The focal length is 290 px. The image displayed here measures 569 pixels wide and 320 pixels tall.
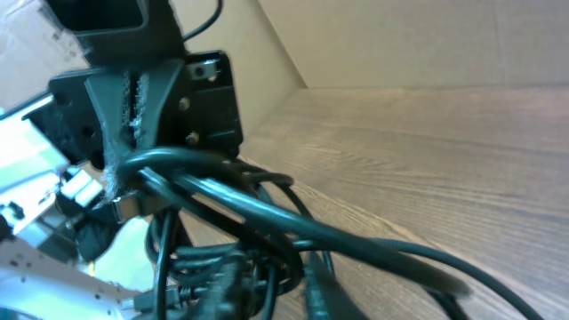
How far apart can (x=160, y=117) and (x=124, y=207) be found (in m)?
0.045

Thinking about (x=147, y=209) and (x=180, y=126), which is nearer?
(x=147, y=209)

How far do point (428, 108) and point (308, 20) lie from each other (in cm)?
44.9

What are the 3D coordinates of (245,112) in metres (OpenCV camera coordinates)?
(-0.136, -0.173, 1.091)

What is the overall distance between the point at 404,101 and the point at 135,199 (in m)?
0.724

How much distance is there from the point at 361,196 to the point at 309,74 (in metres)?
0.613

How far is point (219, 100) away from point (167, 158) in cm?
9.9

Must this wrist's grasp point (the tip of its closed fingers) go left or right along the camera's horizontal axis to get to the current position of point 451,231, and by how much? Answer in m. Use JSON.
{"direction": "right", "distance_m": 0.252}

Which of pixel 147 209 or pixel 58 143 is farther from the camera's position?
pixel 58 143

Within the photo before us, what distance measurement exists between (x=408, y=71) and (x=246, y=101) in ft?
1.893

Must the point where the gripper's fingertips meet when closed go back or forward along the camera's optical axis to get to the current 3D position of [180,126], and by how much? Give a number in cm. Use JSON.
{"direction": "forward", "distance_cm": 6.6}

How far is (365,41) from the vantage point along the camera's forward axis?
2.479 ft

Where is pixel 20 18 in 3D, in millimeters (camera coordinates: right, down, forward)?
(-670, -358, 733)

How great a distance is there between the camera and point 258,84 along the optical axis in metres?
1.089

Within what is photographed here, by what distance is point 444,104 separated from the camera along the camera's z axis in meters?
0.629

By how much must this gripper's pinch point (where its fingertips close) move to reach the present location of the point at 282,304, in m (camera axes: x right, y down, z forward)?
(0.001, 0.218, 0.401)

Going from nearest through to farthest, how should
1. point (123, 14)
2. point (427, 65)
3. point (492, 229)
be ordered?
1. point (123, 14)
2. point (492, 229)
3. point (427, 65)

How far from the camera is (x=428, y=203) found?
0.480 meters

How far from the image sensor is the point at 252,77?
1.072 m

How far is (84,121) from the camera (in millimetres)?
167

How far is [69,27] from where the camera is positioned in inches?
5.63

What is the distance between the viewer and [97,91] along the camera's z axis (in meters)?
0.140

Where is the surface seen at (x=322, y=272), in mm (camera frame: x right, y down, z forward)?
(11, 30, 75)

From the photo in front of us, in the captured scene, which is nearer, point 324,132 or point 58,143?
point 58,143

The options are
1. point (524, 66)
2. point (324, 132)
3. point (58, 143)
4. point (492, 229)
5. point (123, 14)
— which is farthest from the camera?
point (324, 132)

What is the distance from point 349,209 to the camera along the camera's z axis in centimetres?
56.7

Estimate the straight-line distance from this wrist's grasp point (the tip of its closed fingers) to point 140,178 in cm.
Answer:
5.6
